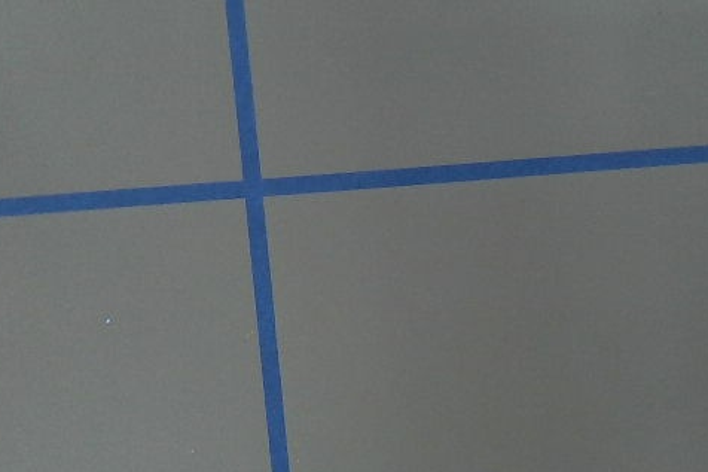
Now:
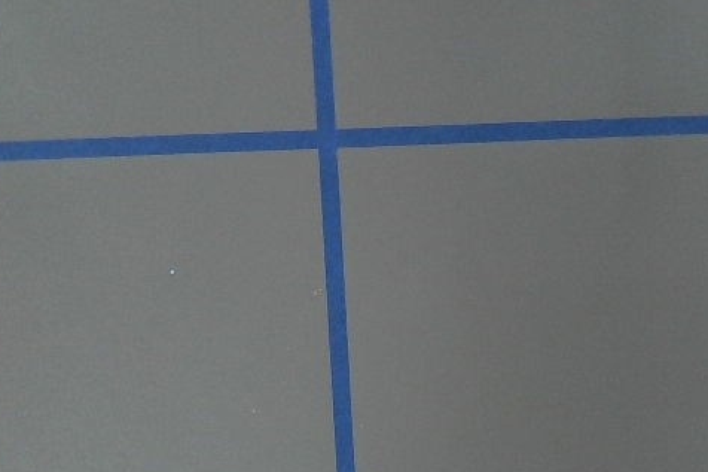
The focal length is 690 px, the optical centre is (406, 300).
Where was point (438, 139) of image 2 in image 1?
[359, 184]
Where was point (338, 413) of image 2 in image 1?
[274, 450]
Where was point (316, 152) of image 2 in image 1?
[243, 201]
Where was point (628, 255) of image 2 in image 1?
[547, 288]
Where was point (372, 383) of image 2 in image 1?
[306, 420]
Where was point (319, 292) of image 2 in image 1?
[251, 335]
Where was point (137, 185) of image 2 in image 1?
[71, 239]
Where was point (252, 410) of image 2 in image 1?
[190, 450]
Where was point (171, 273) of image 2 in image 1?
[107, 322]
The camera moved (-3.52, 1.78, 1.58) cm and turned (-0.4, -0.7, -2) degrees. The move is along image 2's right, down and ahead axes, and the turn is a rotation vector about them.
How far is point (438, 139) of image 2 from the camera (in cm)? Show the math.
Same point in image 1: (359, 184)
Lens distortion: small
Corrected for the turn = (359, 184) rotated by (0.4, 0.7, 2) degrees = (372, 178)
Disparity in x = 372 - 438 = -66 px
Pixels from centre = 372 - 406 = -34 px
Depth = (focal length * move right - pixels from centre * move ahead) / disparity = (690 * (-3.52) - (-34) * 1.58) / (-66) = (-2428.8 - (-53.72)) / (-66) = -2375.08 / (-66) = 36.0 cm
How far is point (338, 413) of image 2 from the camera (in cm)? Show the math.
Same point in image 1: (274, 450)
Lens distortion: small
Corrected for the turn = (274, 450) rotated by (0.4, 0.7, 2) degrees = (278, 440)
Disparity in x = 278 - 338 = -60 px
Pixels from centre = 278 - 406 = -128 px
Depth = (focal length * move right - pixels from centre * move ahead) / disparity = (690 * (-3.52) - (-128) * 1.58) / (-60) = (-2428.8 - (-202.24)) / (-60) = -2226.56 / (-60) = 37.1 cm
